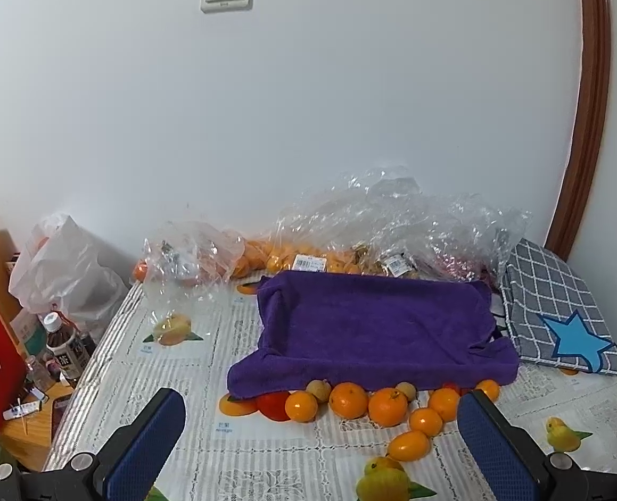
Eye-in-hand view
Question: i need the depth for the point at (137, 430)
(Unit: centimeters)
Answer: 7.4 centimeters.

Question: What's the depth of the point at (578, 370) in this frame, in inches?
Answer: 14.4 inches.

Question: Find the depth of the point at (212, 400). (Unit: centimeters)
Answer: 32.9 centimeters.

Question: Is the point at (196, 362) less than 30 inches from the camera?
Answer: Yes.

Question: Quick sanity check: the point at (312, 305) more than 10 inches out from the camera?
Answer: Yes.

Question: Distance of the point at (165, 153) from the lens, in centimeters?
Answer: 58.2 centimeters.

